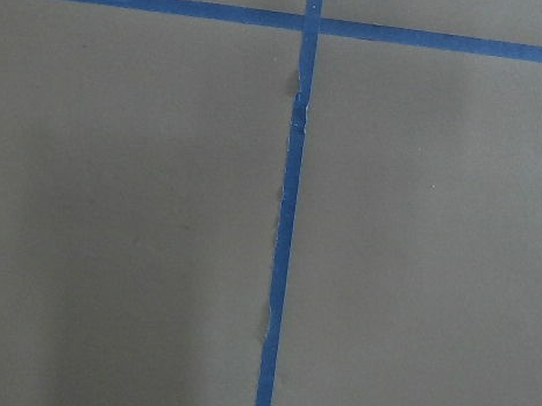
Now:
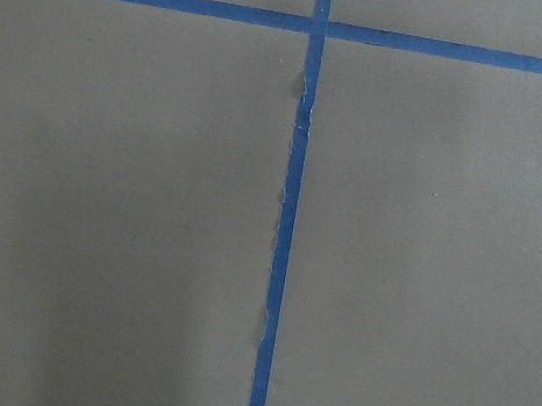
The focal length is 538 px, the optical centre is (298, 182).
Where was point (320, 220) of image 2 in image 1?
[319, 216]
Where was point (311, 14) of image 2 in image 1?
[303, 11]
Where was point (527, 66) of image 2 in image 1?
[521, 55]
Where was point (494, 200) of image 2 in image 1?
[493, 190]
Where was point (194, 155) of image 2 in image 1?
[193, 156]
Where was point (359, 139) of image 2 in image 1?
[356, 134]
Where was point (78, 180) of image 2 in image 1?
[80, 186]
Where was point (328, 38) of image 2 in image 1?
[321, 35]
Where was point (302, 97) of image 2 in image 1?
[298, 94]
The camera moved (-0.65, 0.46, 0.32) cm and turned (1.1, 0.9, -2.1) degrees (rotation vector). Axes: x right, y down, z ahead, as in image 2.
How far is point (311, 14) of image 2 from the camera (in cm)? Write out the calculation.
Same point in image 1: (303, 11)
Lens distortion: small
With the camera's turn undone = (303, 11) rotated by (-1.1, -0.9, 2.1) degrees = (301, 22)
Shift in x = 301 - 311 = -10 px
Pixels from centre = 301 - 298 = 3 px
Depth = (focal length · move right - pixels from centre · move ahead) / shift = (538 · (-0.65) - 3 · 0.32) / (-10) = (-349.7 - 0.96) / (-10) = -350.66 / (-10) = 35.1 cm
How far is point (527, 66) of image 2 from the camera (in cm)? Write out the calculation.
Same point in image 1: (521, 55)
Lens distortion: small
With the camera's turn undone = (521, 55) rotated by (-1.1, -0.9, 2.1) degrees = (515, 75)
Shift in x = 515 - 527 = -12 px
Pixels from centre = 515 - 298 = 217 px
Depth = (focal length · move right - pixels from centre · move ahead) / shift = (538 · (-0.65) - 217 · 0.32) / (-12) = (-349.7 - 69.44) / (-12) = -419.14 / (-12) = 34.9 cm
